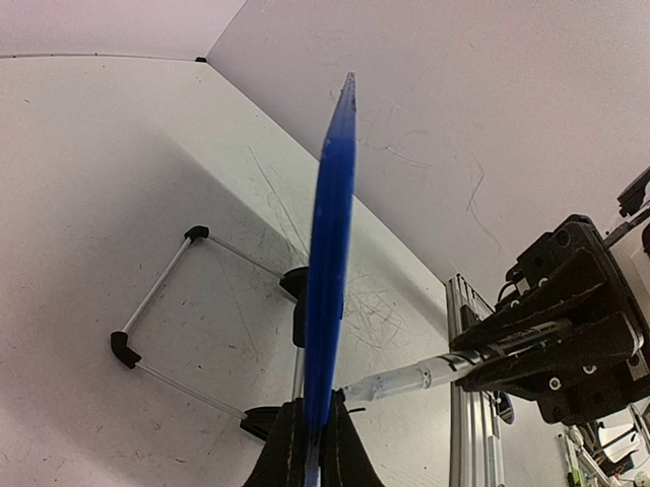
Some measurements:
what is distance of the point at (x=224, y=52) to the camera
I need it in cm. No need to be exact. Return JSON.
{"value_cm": 69}
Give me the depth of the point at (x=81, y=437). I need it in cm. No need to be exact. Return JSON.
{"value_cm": 14}
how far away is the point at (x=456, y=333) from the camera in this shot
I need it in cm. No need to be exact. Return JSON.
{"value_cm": 54}
